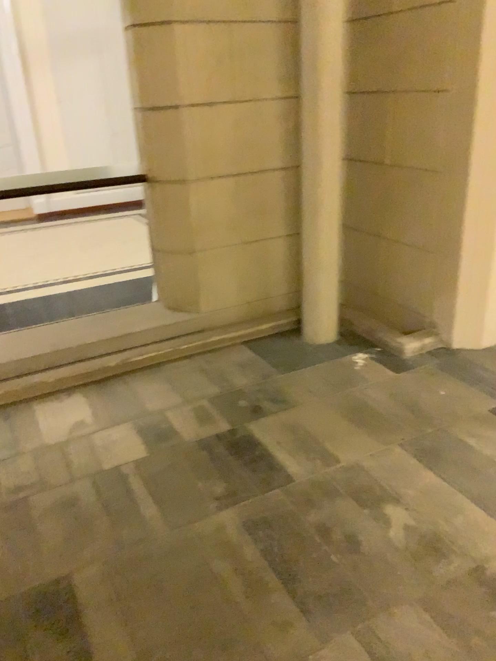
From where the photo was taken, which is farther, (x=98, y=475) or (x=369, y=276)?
(x=369, y=276)

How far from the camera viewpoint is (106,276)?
4.57m

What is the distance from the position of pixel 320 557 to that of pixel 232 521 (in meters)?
0.33

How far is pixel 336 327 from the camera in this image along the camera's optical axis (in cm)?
341

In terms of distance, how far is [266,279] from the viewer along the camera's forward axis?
11.6ft

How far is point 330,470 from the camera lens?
2133mm

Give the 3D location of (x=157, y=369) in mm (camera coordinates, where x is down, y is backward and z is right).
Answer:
(252, -3014, -490)

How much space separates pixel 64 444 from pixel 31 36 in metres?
2.09

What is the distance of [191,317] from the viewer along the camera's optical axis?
3383 mm

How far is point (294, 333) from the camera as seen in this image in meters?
3.38

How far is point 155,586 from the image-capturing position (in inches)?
65.7

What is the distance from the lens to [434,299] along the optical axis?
308cm

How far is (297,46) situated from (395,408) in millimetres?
2058

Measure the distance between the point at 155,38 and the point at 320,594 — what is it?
2680 mm

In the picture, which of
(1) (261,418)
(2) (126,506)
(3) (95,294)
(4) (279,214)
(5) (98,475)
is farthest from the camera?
(3) (95,294)

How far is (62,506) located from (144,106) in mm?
2103

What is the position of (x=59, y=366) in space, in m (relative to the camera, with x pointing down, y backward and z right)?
(0.23, -2.94, -1.00)

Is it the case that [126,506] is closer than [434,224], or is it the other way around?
[126,506]

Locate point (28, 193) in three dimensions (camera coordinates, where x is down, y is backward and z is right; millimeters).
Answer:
(-711, -3016, -1199)

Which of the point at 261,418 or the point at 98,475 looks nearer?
the point at 98,475

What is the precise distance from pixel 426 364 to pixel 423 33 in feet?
5.52

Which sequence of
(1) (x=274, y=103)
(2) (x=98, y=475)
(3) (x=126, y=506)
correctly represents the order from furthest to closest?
1. (1) (x=274, y=103)
2. (2) (x=98, y=475)
3. (3) (x=126, y=506)

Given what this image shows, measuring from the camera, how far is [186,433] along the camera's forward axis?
2.43 m
